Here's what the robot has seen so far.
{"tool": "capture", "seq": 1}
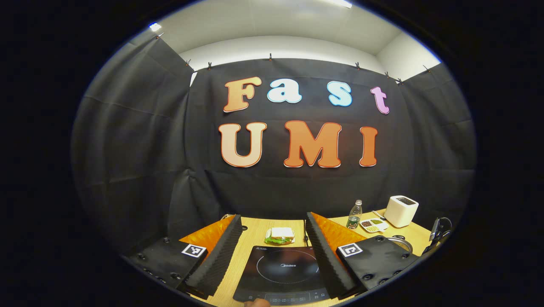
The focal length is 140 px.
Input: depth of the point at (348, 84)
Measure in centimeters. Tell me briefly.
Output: Estimated at 73.1 cm.
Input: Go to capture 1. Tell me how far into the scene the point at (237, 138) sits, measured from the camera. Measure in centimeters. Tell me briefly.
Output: Maybe 80.4 cm.
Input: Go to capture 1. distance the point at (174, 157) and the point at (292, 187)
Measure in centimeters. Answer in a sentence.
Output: I get 77.4 cm.
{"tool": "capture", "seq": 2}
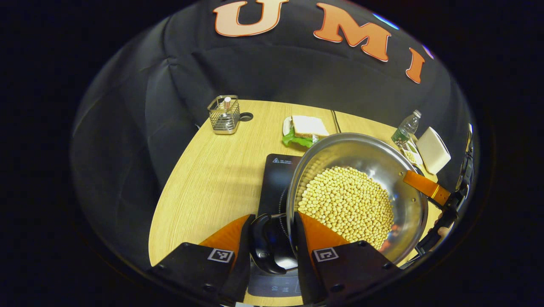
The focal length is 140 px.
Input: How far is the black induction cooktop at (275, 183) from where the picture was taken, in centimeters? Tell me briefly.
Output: Maybe 23.1 cm.
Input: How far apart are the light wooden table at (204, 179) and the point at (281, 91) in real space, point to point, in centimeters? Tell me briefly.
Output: Straight line: 48.1 cm.
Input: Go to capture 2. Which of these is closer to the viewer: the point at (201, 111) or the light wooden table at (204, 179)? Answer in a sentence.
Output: That would be the light wooden table at (204, 179).
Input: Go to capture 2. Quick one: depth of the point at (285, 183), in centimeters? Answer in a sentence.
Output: The camera is 23.1 cm from the point at (285, 183).
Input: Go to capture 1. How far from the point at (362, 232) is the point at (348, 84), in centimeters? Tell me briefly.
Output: approx 106.0 cm
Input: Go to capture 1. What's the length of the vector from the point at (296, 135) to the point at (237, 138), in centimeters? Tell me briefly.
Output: approx 35.8 cm
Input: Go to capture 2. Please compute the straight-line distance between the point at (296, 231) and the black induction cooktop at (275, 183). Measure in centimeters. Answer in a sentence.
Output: It comes to 13.4 cm.
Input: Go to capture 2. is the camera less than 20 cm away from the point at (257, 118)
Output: no
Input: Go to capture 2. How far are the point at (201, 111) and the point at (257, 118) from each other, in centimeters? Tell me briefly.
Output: About 39.4 cm.
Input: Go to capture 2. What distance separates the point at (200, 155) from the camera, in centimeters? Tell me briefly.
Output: Roughly 33.0 cm from the viewpoint.
